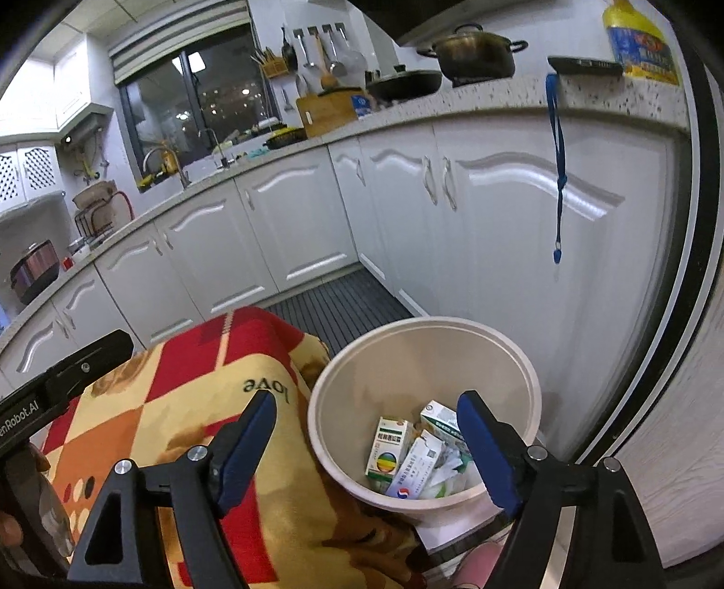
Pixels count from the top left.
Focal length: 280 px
The point at x=314, y=365 lies at roughly 50.0 cm from the camera.
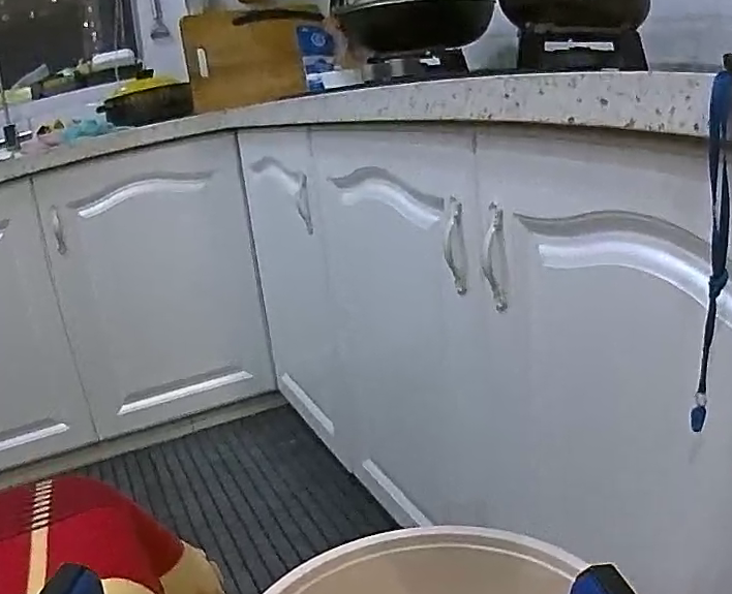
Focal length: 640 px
The point at x=469, y=22 lies at roughly 113.3 cm from the camera.
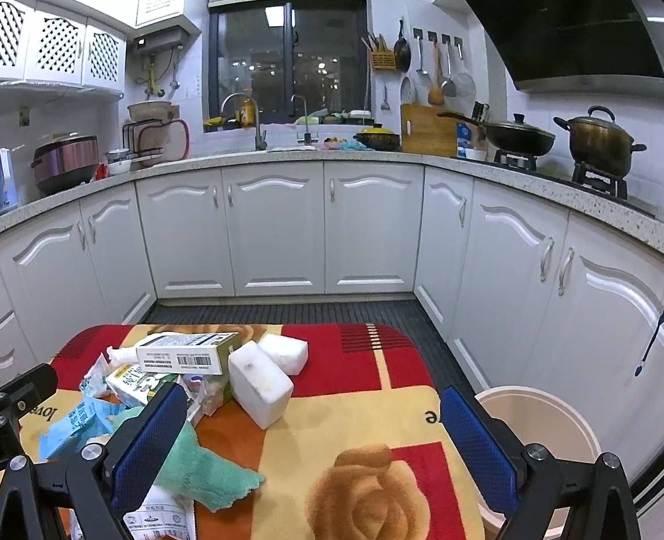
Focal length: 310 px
The milk carton at pixel x=138, y=387 lies at roughly 24.6 cm from the camera.
